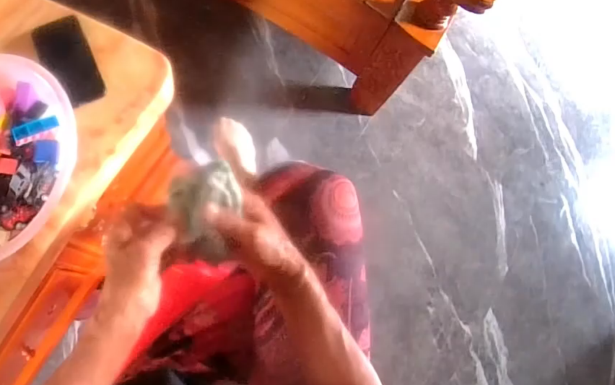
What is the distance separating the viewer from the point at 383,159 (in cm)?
128.3

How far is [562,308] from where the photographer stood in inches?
55.31

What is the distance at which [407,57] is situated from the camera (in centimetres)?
103.9

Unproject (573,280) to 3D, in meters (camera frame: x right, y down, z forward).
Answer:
(1.041, 0.248, 1.451)

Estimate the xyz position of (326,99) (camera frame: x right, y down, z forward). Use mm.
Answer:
(66, -269, 1282)

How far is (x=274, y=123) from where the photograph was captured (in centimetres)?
124.1

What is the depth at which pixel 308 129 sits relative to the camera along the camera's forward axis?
1.246 metres

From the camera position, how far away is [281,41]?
131.7 cm

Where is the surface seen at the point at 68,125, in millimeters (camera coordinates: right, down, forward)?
(-267, -87, 458)

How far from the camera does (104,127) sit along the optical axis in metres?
0.552

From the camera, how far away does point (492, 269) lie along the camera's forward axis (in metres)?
1.301

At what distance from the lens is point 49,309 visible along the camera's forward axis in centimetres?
72.8
